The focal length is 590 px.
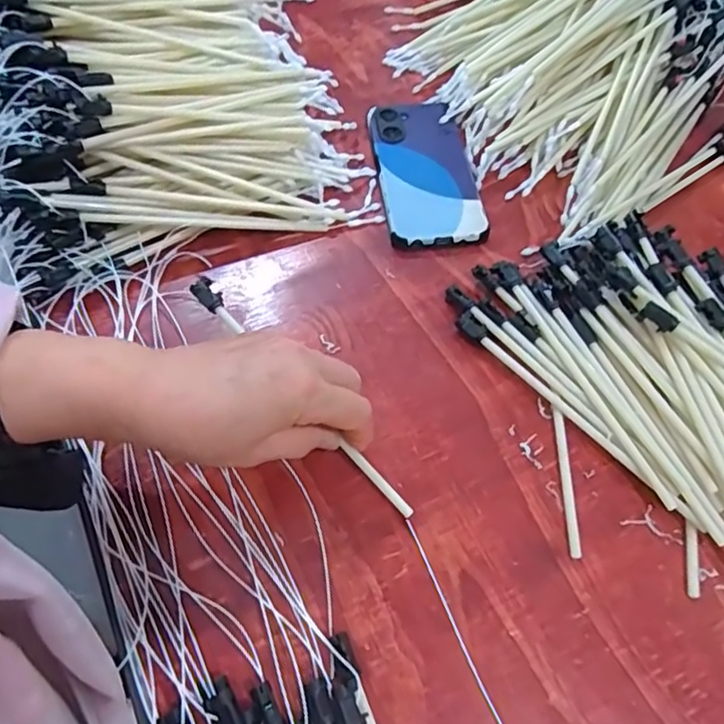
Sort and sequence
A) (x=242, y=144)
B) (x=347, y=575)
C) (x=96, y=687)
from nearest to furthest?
(x=96, y=687)
(x=347, y=575)
(x=242, y=144)

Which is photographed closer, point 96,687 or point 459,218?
point 96,687

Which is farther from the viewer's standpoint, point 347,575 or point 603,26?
point 603,26

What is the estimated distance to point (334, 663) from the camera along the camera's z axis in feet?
1.01

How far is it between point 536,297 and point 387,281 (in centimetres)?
11.0

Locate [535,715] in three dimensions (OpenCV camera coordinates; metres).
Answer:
(0.090, 0.183, 0.303)

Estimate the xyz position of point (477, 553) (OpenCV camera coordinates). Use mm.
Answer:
(68, 112, 345)

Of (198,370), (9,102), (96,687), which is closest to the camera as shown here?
(96,687)

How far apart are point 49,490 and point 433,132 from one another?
41.2 centimetres

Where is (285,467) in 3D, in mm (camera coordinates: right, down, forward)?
(-47, 65, 365)

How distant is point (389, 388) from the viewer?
400 millimetres

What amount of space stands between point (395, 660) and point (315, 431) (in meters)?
0.13

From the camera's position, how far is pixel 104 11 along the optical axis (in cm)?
46.5

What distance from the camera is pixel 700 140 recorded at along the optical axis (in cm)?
55.3

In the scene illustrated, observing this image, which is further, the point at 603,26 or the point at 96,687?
the point at 603,26

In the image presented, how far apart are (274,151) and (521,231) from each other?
209mm

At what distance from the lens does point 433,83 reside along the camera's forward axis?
57.5cm

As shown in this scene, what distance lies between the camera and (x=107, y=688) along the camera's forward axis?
0.696 ft

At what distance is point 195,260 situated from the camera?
1.477ft

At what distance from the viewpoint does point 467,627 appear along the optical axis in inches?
12.74

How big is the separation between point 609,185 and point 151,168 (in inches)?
14.15

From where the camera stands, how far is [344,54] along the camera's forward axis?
0.60m

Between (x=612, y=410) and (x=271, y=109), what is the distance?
1.123ft
